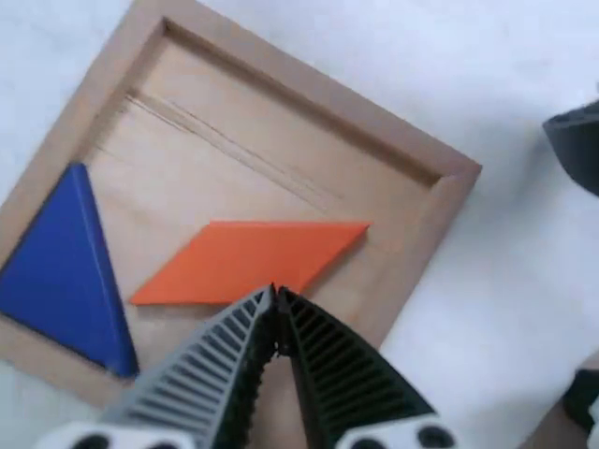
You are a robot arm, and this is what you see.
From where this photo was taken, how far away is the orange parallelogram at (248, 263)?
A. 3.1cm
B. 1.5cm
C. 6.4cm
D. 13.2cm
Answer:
D. 13.2cm
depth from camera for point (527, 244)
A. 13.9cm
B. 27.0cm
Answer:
A. 13.9cm
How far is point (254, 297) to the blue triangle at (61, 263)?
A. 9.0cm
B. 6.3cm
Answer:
B. 6.3cm
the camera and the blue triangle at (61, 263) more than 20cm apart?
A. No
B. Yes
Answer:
A. No
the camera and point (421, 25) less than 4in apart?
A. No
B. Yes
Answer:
A. No
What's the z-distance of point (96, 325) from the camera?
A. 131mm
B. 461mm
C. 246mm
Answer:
A. 131mm
